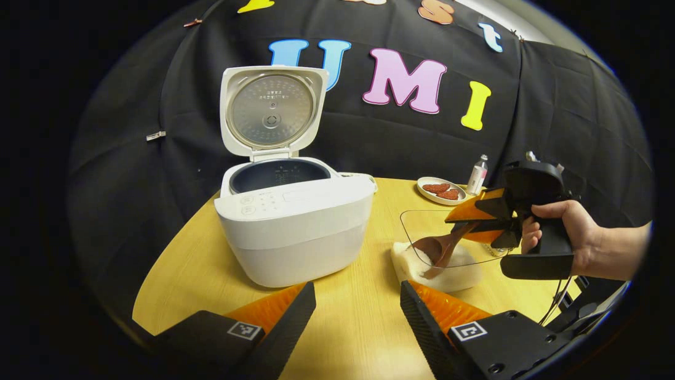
3D distance between pixel [283, 174] and the bench at [354, 340] = 42.2 centimetres.
the bench at [354, 340] distance to camera = 20.7 centimetres.
far object pixel [285, 188] vs pixel [200, 114] = Pixel [200, 114].
farther of pixel [283, 174] and pixel [500, 128] = Pixel [500, 128].
nearer of pixel [424, 325] and pixel [430, 82] = Pixel [424, 325].
